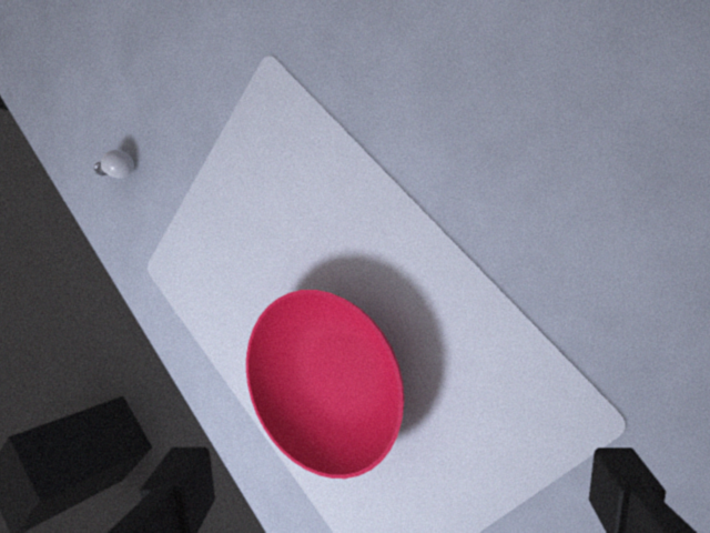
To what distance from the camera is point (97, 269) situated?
2181 mm

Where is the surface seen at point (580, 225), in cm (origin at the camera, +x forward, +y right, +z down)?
(26.6, 13.7, -2.4)

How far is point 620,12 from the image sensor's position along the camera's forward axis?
24.3 centimetres

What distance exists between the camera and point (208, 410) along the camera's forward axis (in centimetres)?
46.7

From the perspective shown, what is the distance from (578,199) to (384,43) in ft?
0.566

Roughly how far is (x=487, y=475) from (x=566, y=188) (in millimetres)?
202

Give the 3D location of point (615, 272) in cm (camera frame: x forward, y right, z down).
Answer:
(25.8, 15.4, 0.4)

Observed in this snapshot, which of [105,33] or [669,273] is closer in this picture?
[669,273]

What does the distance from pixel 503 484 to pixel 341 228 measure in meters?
0.218

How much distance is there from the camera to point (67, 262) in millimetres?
2306

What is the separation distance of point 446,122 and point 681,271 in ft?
0.553

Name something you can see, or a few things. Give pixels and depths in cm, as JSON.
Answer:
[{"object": "bowl", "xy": [325, 383], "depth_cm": 37.7}, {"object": "bulb", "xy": [114, 164], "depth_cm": 46.5}]

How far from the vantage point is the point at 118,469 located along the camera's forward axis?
203.3 centimetres

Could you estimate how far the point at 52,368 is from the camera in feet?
8.154

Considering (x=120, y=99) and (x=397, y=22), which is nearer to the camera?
(x=397, y=22)

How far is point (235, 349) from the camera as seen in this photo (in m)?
0.435

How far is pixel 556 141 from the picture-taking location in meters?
0.268
